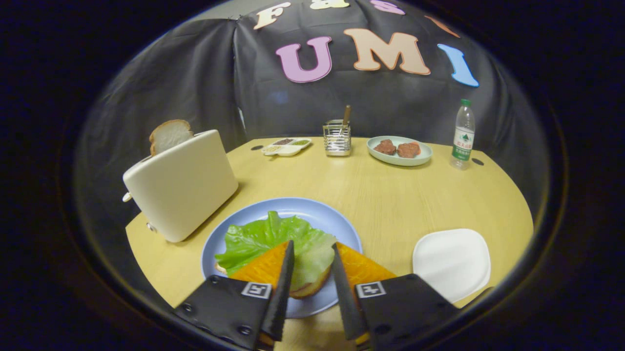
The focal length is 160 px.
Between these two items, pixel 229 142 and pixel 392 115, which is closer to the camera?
pixel 392 115

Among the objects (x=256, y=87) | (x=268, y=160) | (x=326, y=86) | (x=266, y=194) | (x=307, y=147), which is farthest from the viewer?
(x=256, y=87)

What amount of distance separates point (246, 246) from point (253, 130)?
2.933 feet

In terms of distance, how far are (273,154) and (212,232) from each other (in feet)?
1.314

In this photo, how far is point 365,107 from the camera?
2.135 feet

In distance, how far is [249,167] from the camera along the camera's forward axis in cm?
47.9

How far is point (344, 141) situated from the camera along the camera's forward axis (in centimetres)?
46.5

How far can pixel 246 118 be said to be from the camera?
0.819 meters

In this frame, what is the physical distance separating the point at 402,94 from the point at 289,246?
0.786 meters

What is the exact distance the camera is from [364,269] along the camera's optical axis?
9.1cm

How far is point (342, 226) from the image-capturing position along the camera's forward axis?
199 millimetres

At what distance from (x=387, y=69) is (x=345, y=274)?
0.823 m

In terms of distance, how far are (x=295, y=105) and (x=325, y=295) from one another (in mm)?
867

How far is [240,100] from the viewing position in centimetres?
75.4

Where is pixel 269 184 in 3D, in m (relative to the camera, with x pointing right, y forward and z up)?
(-0.115, 0.381, -0.006)

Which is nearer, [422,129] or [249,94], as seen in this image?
[422,129]

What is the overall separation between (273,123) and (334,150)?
541 mm

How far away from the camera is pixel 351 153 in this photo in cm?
49.2

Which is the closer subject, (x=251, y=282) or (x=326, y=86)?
(x=251, y=282)

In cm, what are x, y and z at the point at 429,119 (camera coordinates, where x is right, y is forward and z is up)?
(53.6, 55.9, 33.7)

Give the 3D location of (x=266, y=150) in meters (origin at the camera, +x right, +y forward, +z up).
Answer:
(-0.180, 0.555, 0.132)

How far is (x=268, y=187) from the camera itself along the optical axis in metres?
0.368

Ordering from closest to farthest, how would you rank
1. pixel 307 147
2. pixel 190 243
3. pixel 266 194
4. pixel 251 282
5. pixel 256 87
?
pixel 251 282 < pixel 190 243 < pixel 266 194 < pixel 307 147 < pixel 256 87
